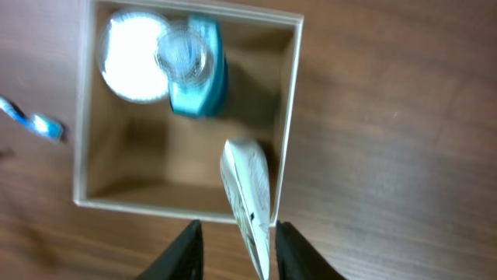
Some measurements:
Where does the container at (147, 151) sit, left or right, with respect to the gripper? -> left
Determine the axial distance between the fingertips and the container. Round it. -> 21 centimeters
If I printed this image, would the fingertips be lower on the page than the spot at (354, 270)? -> no
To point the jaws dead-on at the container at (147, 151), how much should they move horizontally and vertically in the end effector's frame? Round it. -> 13 centimeters to the left, then 8 centimeters down
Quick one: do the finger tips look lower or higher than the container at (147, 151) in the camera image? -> lower
